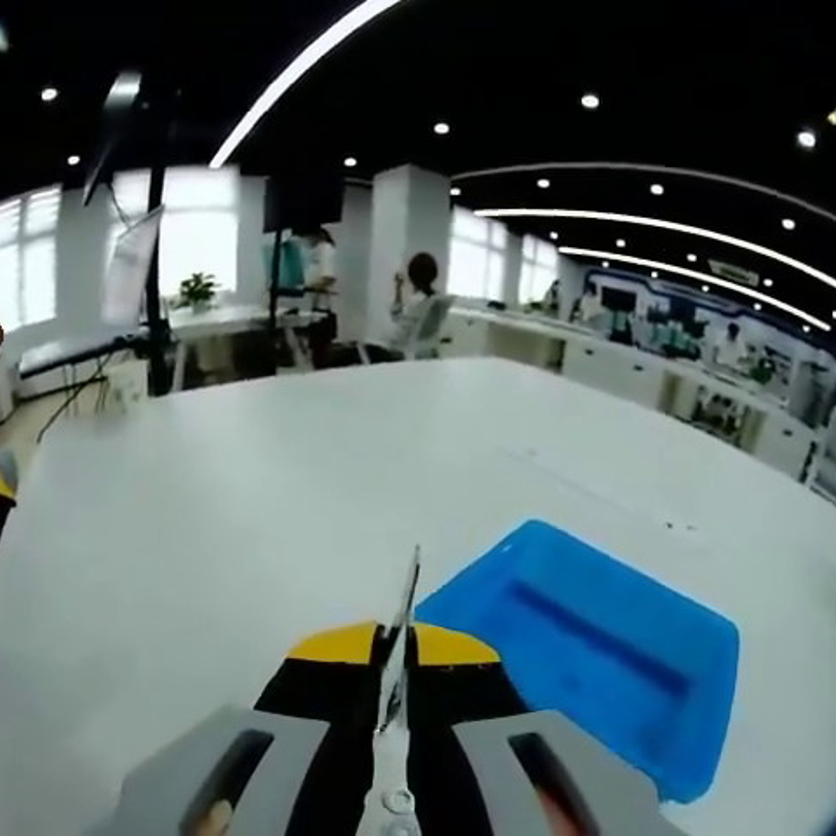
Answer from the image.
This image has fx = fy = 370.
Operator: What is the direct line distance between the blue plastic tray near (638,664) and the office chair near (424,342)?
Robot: roughly 214.6 cm
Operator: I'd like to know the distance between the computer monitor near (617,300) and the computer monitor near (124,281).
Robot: Roughly 580.1 cm in a straight line.
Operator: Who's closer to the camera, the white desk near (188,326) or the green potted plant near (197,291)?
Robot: The white desk is in front.
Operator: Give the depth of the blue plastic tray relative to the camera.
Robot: 16.4 cm.
